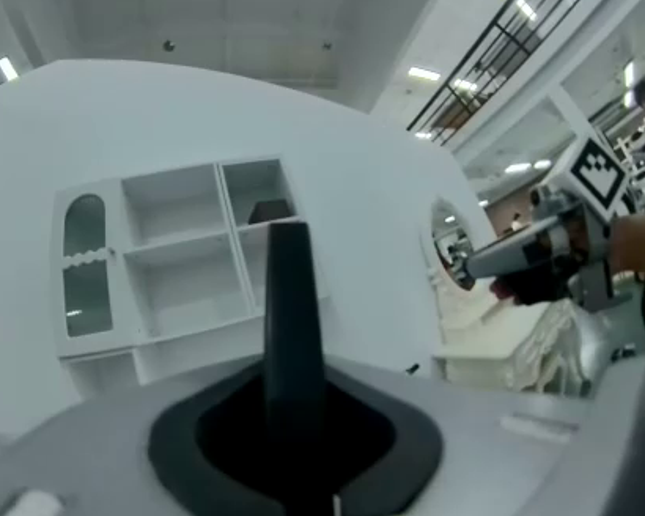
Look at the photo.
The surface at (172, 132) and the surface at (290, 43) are 4.1 meters apart.
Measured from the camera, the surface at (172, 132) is 1.1 meters away.
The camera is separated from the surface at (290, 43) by 3.5 meters.
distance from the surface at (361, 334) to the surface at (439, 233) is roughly 1.0 meters
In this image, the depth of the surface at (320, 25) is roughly 3.3 meters.
